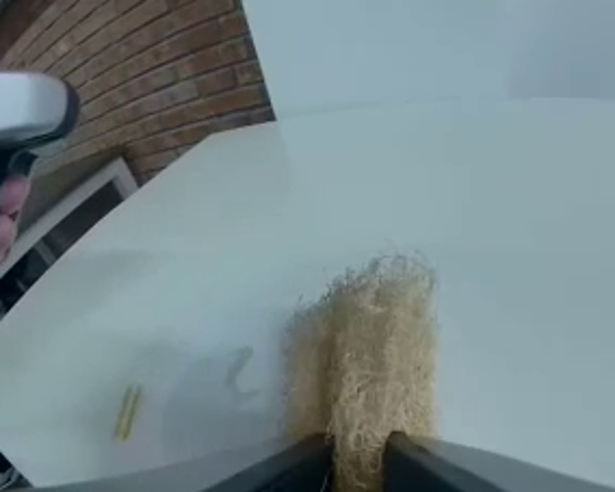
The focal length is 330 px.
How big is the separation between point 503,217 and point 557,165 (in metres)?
0.106

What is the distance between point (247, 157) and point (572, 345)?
0.443 metres

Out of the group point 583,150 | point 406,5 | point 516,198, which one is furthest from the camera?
point 406,5

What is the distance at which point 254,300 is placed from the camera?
227 mm

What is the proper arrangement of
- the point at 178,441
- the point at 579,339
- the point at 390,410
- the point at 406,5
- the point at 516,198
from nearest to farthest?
1. the point at 390,410
2. the point at 579,339
3. the point at 178,441
4. the point at 516,198
5. the point at 406,5

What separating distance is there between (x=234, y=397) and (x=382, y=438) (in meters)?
0.101

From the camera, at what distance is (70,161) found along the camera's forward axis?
3.845 ft

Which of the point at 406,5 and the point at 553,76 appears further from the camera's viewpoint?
the point at 553,76

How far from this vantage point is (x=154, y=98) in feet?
2.875

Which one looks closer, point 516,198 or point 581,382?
point 581,382

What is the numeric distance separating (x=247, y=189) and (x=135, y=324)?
0.194 meters

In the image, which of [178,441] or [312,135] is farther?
[312,135]

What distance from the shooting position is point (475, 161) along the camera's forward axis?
290mm

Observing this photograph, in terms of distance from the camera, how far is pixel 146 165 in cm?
105.4

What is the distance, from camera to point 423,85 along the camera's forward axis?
46.3cm

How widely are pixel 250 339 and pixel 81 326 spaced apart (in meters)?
0.180

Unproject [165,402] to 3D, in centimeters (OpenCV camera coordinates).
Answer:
(-8.7, 9.1, 17.9)

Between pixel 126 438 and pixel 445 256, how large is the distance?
22.8cm

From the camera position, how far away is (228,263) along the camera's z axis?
271mm

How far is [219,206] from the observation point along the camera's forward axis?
0.362 meters

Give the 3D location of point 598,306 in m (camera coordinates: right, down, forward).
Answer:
(0.158, 0.031, 0.135)

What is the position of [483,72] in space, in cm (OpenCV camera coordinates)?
(25.2, -26.4, 41.4)

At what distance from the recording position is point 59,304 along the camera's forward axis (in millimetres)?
305
